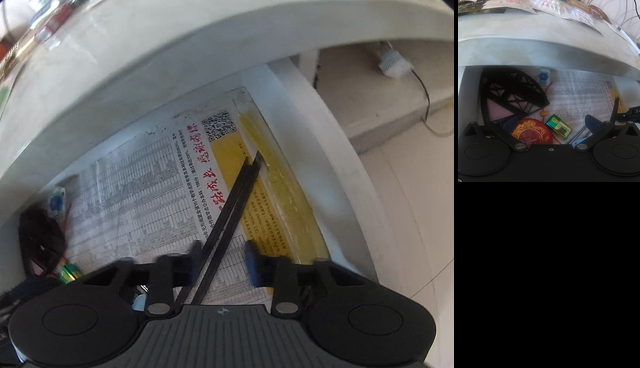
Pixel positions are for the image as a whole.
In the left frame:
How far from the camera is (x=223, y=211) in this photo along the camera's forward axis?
5.59 inches

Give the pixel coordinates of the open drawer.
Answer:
(313, 144)

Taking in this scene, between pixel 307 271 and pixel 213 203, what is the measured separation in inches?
3.18

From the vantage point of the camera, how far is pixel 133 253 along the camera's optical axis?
0.146 m

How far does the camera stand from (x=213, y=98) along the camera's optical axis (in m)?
0.165

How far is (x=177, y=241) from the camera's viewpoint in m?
0.143

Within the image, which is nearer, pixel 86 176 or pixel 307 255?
pixel 307 255

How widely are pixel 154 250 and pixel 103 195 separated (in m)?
0.067

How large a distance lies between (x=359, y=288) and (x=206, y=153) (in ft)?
0.414

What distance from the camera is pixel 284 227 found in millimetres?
133

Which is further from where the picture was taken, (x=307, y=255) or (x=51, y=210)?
(x=51, y=210)

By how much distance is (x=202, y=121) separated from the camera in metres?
0.161

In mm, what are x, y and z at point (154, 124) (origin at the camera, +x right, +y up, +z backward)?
(-60, 50, -170)

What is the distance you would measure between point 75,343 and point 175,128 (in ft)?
0.509

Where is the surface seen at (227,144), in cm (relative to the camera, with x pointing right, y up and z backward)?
(0.0, 2.8, -15.3)

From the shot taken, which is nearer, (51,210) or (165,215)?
(165,215)

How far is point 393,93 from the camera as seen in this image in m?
0.153

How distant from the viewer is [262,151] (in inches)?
5.79
